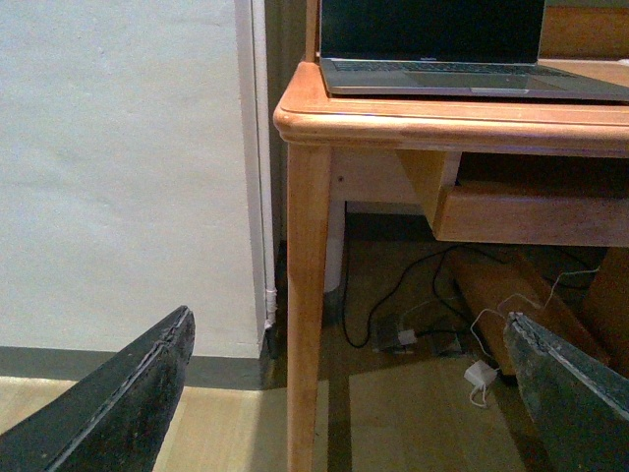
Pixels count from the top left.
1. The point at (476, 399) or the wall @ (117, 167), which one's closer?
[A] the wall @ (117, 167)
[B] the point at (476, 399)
[A]
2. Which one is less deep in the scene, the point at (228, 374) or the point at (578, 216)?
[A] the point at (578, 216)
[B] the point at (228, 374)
[A]
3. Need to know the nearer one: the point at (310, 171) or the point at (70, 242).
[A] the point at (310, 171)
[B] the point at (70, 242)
[A]
